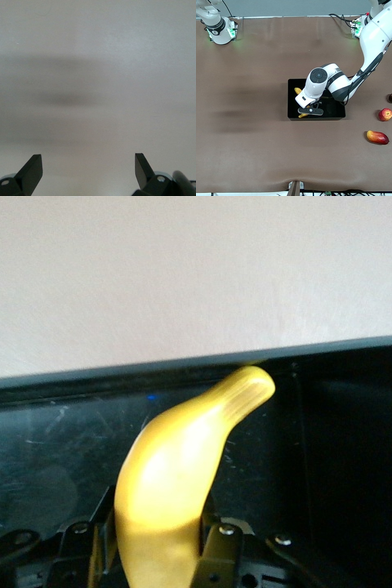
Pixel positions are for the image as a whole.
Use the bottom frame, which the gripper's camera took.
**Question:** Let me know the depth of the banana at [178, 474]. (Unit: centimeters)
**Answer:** 12.5cm.

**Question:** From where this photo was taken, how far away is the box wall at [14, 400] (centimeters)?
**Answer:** 20.2cm.

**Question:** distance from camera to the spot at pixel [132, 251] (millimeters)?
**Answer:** 210mm.

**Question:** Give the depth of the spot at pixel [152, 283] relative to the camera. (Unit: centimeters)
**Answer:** 21.2cm.

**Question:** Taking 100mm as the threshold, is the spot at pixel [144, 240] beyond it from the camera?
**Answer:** Yes.

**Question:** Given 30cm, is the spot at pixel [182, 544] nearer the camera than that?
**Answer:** Yes.

